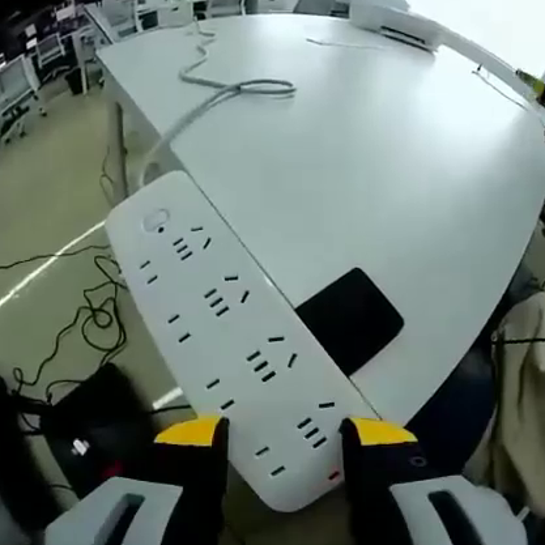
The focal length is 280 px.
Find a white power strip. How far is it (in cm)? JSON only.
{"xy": [242, 357], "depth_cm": 13.5}
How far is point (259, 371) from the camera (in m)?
0.132
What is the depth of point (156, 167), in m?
0.217
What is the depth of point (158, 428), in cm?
75.1
